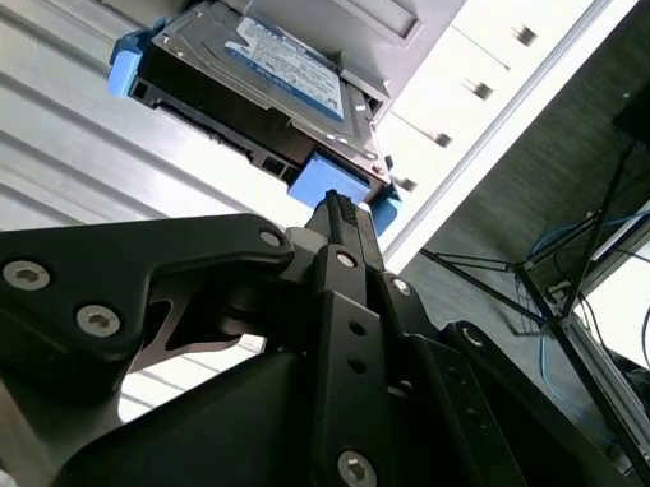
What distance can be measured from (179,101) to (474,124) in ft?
0.750

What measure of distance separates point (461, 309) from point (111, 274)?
4.987ft

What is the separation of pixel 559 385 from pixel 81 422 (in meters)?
1.851

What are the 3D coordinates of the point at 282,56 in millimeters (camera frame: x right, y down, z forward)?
(-21, -91, 249)

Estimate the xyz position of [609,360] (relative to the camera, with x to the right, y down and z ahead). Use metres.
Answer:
(0.630, 0.259, 1.129)

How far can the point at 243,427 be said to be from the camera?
0.072m

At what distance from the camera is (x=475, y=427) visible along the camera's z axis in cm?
8.2

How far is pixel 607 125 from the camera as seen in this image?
1.216 meters

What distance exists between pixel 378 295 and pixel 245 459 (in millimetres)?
61

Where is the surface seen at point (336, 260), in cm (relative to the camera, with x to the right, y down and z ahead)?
(0.3, 0.4, 12.0)

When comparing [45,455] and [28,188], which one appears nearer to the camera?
[45,455]

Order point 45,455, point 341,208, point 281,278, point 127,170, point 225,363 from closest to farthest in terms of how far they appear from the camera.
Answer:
1. point 45,455
2. point 281,278
3. point 341,208
4. point 127,170
5. point 225,363

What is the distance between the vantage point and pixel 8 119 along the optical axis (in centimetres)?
33.2

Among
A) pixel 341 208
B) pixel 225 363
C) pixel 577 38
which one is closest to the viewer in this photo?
pixel 341 208

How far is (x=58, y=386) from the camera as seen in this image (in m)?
0.071

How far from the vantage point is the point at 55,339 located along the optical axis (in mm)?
68

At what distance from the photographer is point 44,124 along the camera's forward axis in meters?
0.336

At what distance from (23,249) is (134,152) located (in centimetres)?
29.0

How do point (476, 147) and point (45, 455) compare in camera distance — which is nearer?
point (45, 455)

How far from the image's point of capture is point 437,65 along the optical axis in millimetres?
325

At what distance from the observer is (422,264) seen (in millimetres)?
1428

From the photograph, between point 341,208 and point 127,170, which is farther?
point 127,170

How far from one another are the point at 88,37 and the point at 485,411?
0.322 meters
